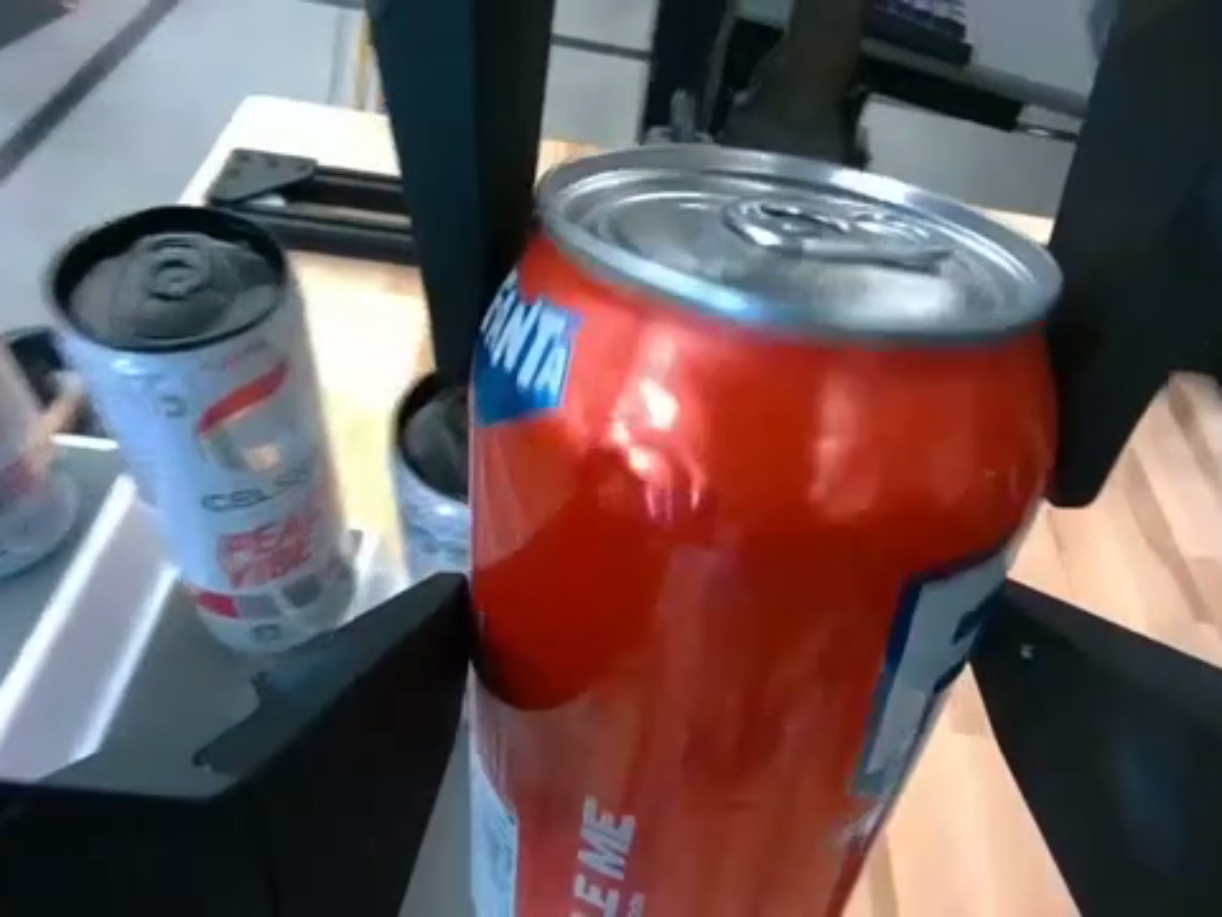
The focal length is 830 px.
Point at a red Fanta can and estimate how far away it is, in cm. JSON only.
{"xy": [767, 419], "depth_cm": 6.7}
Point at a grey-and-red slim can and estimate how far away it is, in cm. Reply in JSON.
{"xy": [184, 340], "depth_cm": 19.1}
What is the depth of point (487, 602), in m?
0.09
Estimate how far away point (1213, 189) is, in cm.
7.3
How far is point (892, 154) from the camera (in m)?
0.81
